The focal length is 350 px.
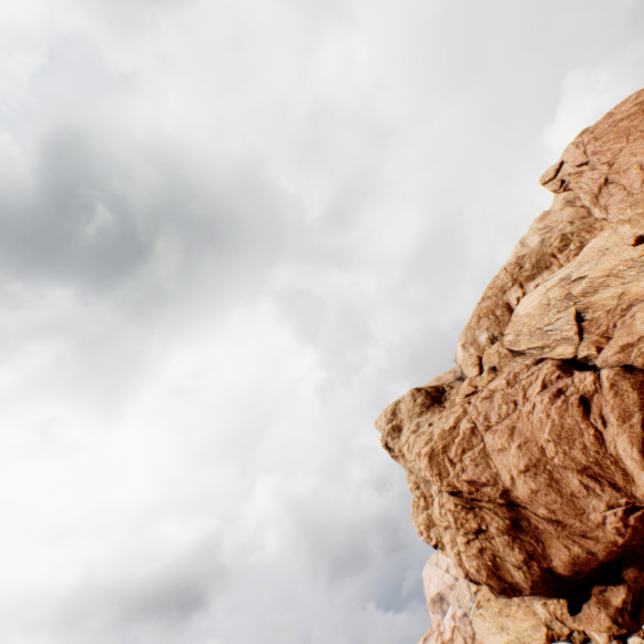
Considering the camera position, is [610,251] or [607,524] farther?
[610,251]

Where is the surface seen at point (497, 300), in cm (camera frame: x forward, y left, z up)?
(3652, -1834, 215)

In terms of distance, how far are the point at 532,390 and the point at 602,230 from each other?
19689 millimetres

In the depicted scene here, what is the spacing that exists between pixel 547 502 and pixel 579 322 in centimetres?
1319

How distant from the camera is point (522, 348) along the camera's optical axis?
28692 millimetres

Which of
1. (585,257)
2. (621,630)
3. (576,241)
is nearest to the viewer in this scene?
(621,630)

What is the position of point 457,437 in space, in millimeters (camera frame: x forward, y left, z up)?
(27630, -10732, -8876)

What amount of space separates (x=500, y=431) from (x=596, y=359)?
766 cm

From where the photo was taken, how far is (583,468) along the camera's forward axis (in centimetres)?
2099

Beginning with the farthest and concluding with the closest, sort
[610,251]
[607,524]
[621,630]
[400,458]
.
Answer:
[400,458], [610,251], [621,630], [607,524]

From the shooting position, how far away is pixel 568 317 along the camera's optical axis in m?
27.4

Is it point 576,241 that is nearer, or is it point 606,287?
point 606,287

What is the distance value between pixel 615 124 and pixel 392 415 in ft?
110

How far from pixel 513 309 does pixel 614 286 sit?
33.0 ft

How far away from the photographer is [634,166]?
25511 mm

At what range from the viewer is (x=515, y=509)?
24310 mm

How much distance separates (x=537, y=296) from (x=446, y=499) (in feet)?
63.3

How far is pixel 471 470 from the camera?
25805 millimetres

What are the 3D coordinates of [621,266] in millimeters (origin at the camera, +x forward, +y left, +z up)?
(25477, -21573, 3940)

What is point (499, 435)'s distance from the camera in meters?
25.0

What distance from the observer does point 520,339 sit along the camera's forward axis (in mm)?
29514

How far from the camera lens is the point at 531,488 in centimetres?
2293

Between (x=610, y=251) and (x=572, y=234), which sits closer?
(x=610, y=251)
